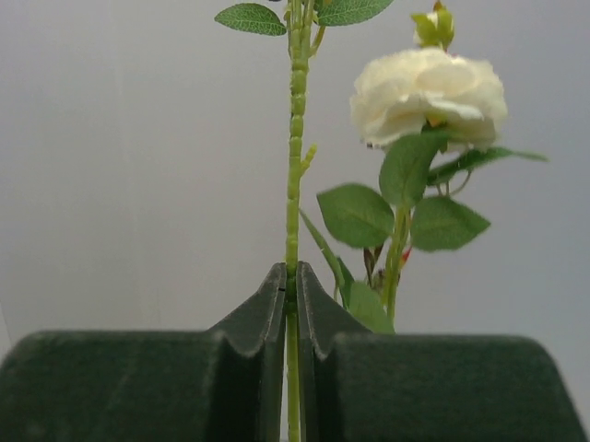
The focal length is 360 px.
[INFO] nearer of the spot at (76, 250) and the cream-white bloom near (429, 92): the cream-white bloom near (429, 92)
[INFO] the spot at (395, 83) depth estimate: 17.1 cm
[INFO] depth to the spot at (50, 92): 60.0 cm
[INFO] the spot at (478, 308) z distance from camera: 44.7 cm
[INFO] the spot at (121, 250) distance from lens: 62.2 cm
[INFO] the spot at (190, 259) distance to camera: 57.7 cm
